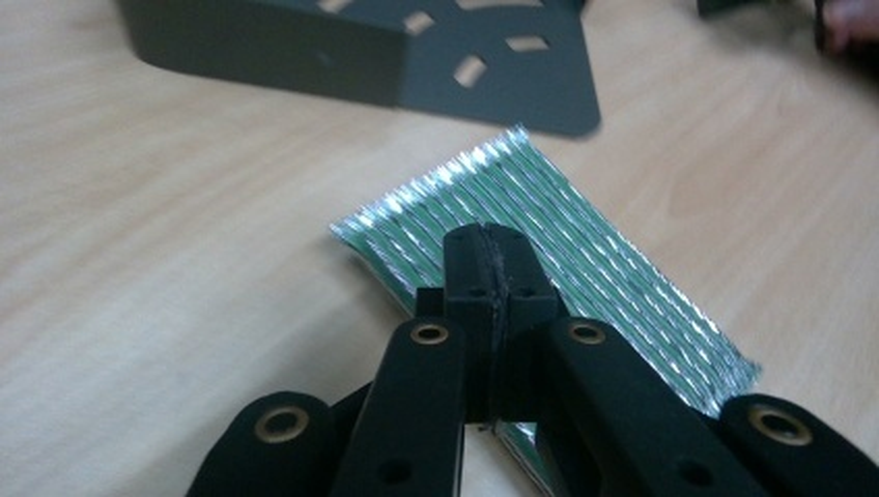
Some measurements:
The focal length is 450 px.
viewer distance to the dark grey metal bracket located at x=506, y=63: 0.234 m
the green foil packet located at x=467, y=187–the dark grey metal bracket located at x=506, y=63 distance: 0.096 m
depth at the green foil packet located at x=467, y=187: 0.176 m
